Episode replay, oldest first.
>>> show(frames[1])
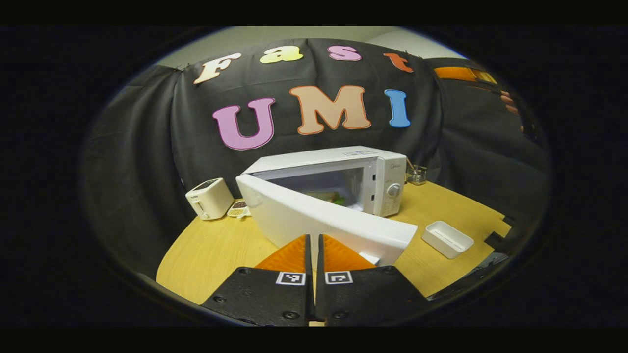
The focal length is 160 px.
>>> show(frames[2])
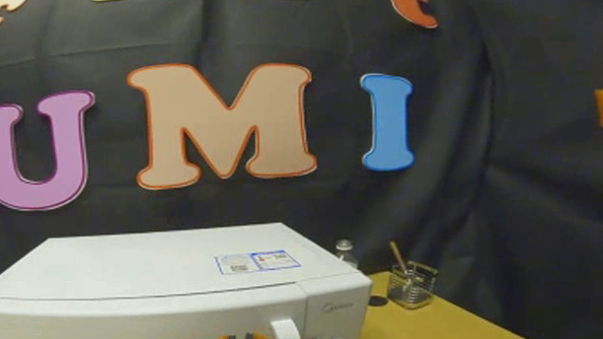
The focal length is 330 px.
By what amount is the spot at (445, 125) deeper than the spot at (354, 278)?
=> 0.491 m
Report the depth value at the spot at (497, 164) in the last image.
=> 0.821 m
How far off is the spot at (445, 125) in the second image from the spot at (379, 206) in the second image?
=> 0.303 m
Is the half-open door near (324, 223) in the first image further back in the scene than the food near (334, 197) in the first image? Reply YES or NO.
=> NO
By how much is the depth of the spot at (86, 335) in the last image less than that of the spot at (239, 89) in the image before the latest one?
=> 0.336 m
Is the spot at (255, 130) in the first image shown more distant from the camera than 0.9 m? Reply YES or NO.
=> NO
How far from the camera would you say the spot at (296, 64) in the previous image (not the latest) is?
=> 0.511 m
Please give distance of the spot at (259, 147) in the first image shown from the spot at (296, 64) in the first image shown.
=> 0.473 m
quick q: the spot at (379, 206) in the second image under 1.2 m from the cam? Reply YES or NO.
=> YES
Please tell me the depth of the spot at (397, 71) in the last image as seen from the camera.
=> 0.725 m
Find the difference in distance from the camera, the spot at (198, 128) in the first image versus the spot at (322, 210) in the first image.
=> 0.398 m
